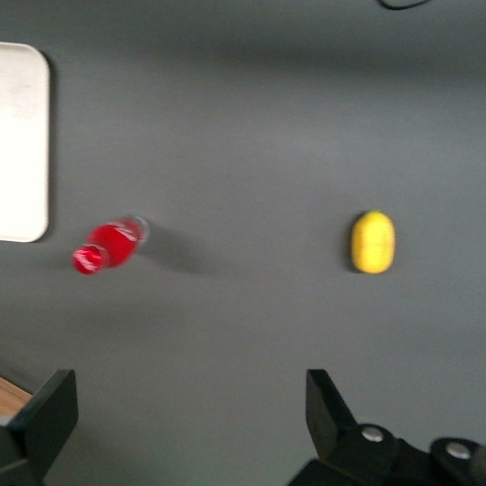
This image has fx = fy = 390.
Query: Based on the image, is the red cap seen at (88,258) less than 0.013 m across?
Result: No
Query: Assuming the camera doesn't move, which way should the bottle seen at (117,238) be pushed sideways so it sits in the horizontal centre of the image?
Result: Right
